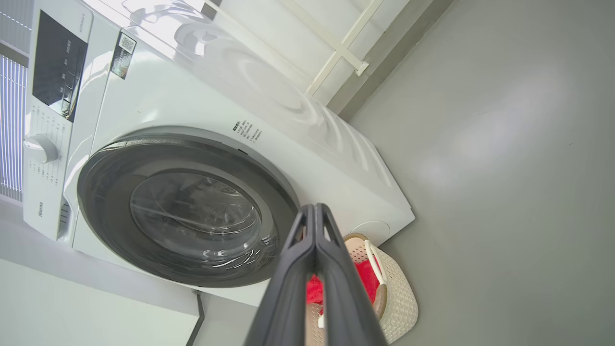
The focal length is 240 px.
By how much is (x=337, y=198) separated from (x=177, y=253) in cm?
46.1

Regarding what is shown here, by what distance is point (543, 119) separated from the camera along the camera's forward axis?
48.6 centimetres

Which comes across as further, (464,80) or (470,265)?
(464,80)

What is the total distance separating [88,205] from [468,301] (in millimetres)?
779

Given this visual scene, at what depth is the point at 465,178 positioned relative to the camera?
0.589 metres

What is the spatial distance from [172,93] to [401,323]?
0.601m

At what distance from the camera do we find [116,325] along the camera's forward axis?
1.615 m

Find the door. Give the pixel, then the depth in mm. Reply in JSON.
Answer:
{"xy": [101, 173], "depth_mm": 416}

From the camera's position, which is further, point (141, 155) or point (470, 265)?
point (470, 265)

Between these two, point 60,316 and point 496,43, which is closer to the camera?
point 496,43

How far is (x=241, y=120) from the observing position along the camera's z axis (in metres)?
0.426

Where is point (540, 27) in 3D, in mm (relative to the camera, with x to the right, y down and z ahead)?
(631, -443, 586)

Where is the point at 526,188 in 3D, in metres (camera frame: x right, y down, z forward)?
(0.448, -0.007, 0.459)

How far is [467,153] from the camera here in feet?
2.025

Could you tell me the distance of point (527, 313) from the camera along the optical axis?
14.68 inches

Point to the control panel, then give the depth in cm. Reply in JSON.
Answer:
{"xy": [58, 67], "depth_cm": 36.8}

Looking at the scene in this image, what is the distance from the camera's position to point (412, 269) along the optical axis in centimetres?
60.1

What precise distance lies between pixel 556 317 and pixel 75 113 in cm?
87.0

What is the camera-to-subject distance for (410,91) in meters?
0.992
